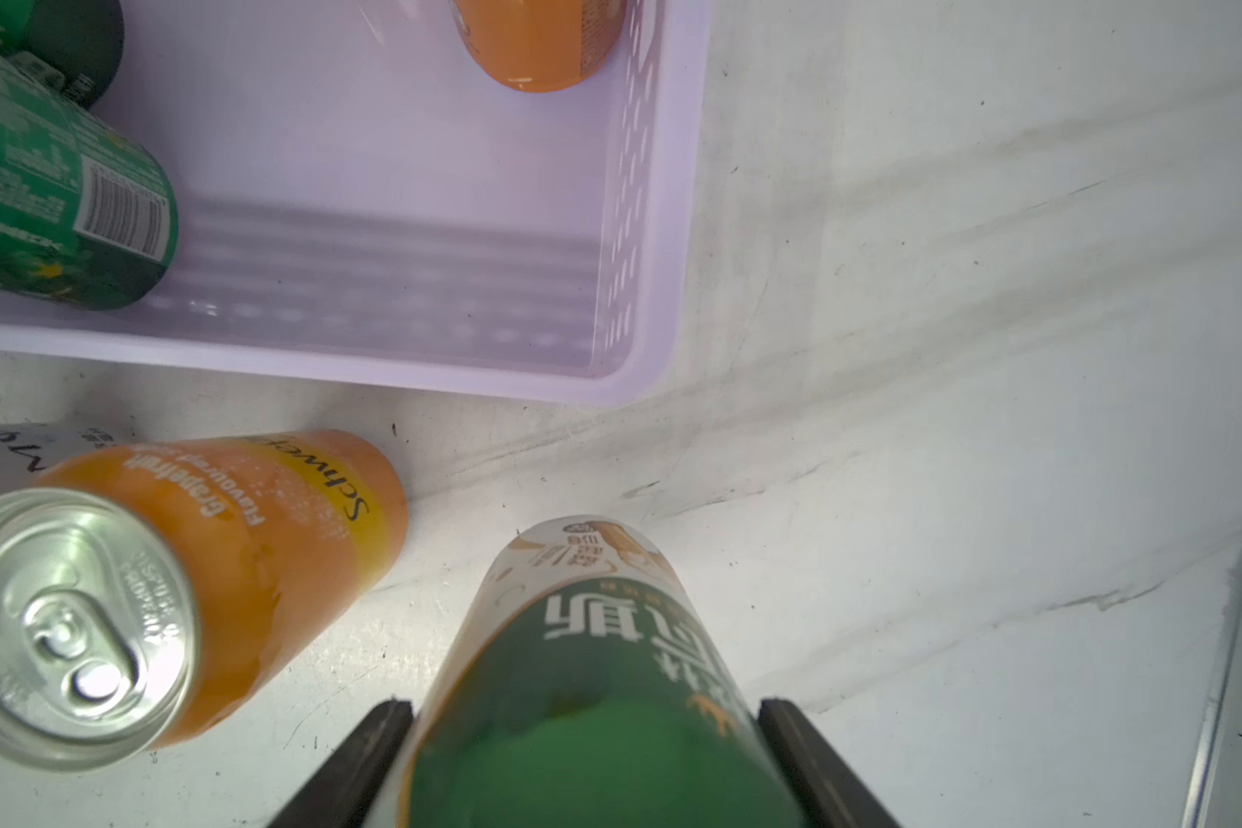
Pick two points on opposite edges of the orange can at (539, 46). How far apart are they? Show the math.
Physical size ≈ 5.3 cm
Opposite edges: (466, 46), (613, 46)
Size in the image = 613 − 466 = 147 px
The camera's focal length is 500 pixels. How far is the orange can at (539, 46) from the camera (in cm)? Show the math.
Depth = focal length × physical size ÷ size in the image = 500 × 5.3 ÷ 147 = 18.0 cm
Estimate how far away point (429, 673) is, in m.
0.218
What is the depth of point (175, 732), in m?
0.102
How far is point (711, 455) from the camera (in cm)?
21.4
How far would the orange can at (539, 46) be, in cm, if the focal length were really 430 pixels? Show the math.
Depth = focal length × physical size ÷ size in the image = 430 × 5.3 ÷ 147 = 15.5 cm
